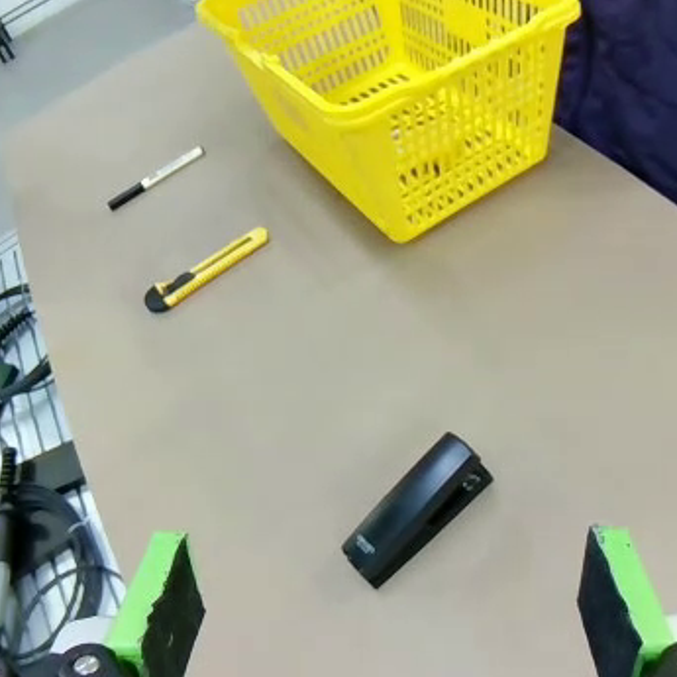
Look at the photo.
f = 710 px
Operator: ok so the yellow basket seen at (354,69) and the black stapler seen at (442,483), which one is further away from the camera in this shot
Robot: The yellow basket, by depth.
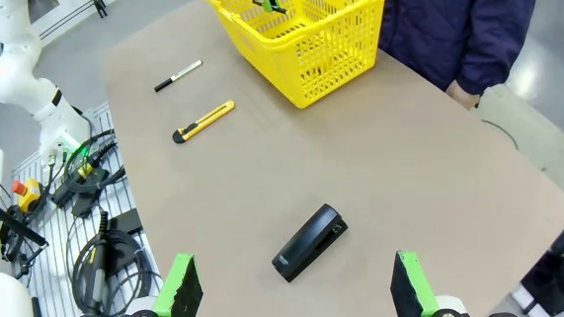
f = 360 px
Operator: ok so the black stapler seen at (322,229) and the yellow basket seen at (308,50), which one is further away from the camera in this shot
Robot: The yellow basket, by depth.
